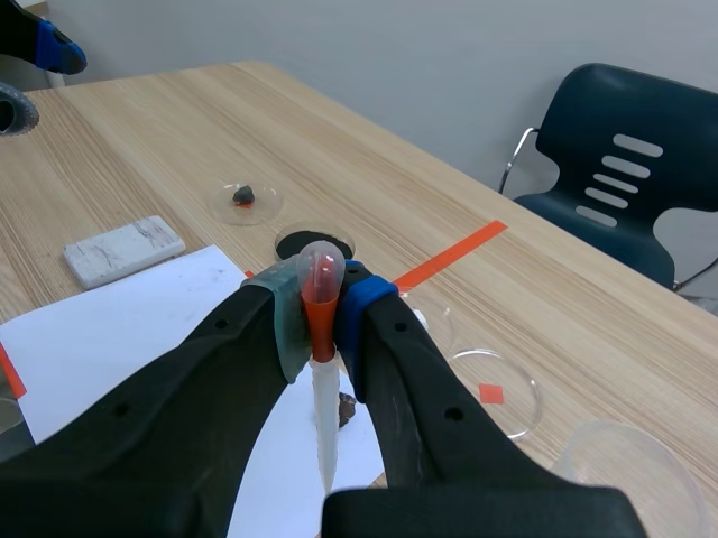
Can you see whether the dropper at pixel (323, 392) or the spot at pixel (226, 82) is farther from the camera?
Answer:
the spot at pixel (226, 82)
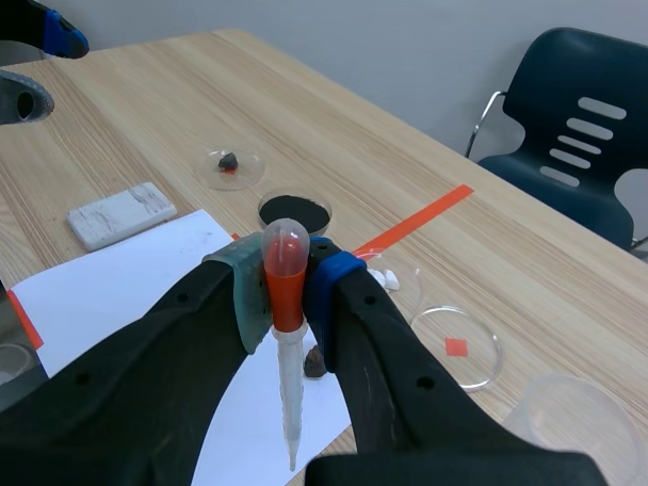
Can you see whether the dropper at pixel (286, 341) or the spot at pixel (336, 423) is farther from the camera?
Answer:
the spot at pixel (336, 423)
